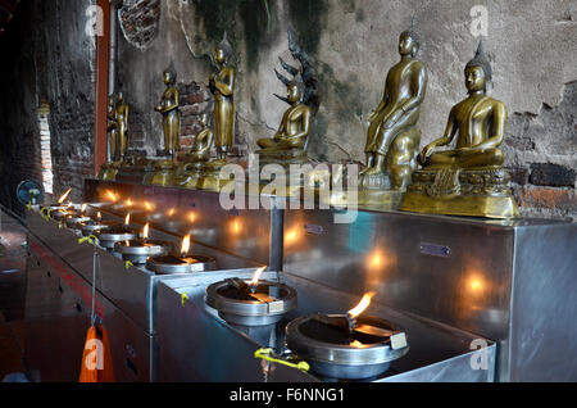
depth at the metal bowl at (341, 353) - 1.35 meters
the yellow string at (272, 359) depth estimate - 1.34 meters
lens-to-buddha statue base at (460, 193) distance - 1.67 meters
